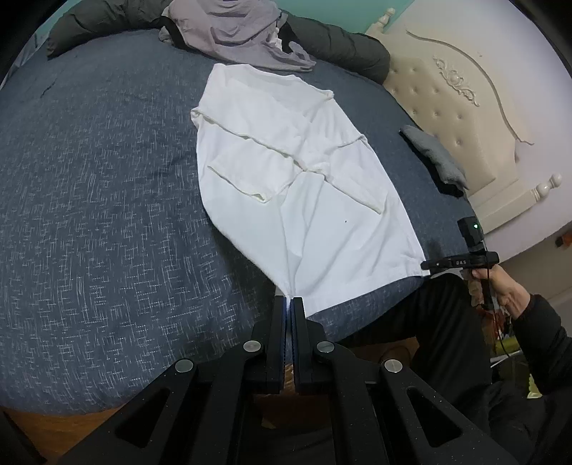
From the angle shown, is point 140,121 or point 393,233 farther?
point 393,233

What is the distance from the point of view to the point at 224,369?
69mm

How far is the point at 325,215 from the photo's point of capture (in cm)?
32.6

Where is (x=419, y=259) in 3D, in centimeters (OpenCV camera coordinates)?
(27.3, 3.5, 39.2)

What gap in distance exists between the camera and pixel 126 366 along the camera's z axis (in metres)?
0.133

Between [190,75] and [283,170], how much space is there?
1.041 ft

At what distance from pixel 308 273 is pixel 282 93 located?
16.60 inches

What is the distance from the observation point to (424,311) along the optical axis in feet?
1.228

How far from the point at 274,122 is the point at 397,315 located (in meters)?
0.473

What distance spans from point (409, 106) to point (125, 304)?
50.01 inches

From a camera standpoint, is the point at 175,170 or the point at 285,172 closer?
the point at 175,170

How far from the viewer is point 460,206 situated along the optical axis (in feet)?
2.073

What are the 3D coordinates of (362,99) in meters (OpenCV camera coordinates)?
(0.292, -0.550, 0.675)

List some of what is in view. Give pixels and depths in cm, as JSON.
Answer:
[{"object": "bed", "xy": [107, 215], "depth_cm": 18.1}]

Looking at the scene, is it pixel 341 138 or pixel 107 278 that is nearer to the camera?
pixel 107 278

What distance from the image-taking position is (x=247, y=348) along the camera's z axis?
0.269 feet

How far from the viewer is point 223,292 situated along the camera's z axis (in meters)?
0.208

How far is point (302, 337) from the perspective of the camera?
0.091 metres
